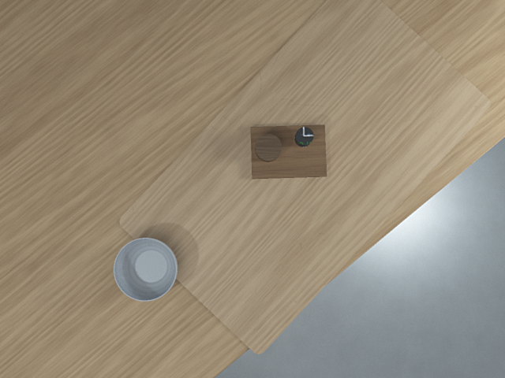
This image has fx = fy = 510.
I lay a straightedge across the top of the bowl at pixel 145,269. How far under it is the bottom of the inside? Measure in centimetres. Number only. 4
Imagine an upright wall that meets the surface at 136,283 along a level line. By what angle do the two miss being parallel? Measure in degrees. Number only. 41
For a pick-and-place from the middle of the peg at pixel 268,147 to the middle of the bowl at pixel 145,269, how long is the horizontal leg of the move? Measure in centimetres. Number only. 23
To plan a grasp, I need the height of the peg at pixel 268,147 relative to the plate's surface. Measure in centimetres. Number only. 2
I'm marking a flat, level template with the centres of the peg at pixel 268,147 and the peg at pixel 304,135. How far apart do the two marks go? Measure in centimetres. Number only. 5
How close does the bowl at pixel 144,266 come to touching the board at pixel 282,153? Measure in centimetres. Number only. 15
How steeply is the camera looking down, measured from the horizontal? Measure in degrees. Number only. 87
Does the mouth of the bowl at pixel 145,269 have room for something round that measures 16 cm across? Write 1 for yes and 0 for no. 0
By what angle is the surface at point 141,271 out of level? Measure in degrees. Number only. 1
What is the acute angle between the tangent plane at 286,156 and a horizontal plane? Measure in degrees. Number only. 0
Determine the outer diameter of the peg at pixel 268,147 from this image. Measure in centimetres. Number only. 4
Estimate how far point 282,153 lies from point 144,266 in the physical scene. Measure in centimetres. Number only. 25
